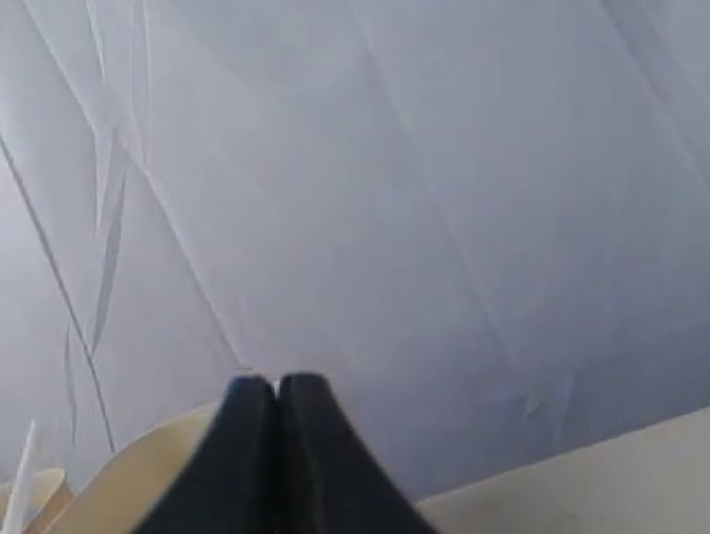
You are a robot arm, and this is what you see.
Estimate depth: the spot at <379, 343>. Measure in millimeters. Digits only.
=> 851
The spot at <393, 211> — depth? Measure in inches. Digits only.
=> 32
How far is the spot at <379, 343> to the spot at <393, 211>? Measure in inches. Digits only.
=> 5
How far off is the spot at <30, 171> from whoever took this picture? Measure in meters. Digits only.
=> 0.84
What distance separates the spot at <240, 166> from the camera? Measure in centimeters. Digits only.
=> 82
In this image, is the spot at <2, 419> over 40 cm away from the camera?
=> Yes
